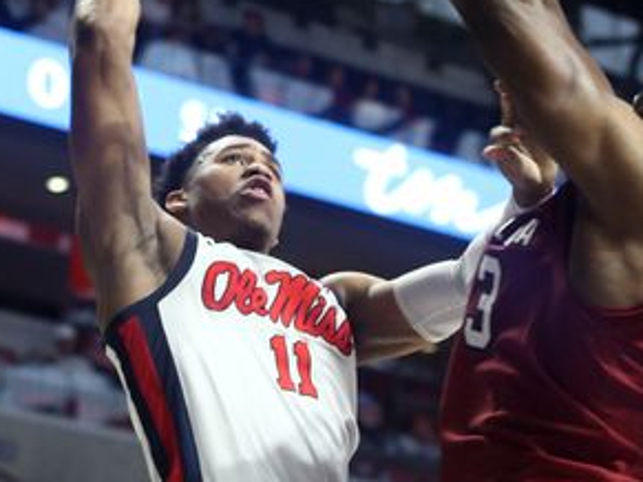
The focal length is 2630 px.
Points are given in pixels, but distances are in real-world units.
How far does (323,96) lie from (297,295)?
14087 mm

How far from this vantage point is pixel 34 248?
2106 cm

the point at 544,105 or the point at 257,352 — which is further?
the point at 257,352

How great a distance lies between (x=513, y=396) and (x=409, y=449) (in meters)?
15.1

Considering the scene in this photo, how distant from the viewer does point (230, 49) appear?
19.4 m

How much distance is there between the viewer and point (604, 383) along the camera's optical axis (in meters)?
4.10

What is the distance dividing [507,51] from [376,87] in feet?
56.1

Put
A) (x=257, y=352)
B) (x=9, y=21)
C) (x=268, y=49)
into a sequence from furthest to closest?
(x=268, y=49), (x=9, y=21), (x=257, y=352)

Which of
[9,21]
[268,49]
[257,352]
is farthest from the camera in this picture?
[268,49]

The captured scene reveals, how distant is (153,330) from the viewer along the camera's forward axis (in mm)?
4592

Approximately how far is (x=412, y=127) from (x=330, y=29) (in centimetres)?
341

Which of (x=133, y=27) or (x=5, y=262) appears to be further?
(x=5, y=262)

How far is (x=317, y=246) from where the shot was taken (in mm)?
19170

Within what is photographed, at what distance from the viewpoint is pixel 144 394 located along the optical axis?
15.0ft

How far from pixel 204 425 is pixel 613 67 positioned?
20101 millimetres

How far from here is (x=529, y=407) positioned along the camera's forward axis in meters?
4.13

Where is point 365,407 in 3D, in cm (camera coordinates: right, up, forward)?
(33, -126, 1988)

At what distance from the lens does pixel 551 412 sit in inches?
162

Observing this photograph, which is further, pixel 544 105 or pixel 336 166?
pixel 336 166

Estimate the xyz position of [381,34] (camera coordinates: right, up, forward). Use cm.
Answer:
(52, 178, 2272)

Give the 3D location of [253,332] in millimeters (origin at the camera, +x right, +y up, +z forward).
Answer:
(-121, -162, 4665)

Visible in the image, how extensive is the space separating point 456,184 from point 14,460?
3518 mm

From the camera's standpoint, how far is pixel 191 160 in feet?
16.5
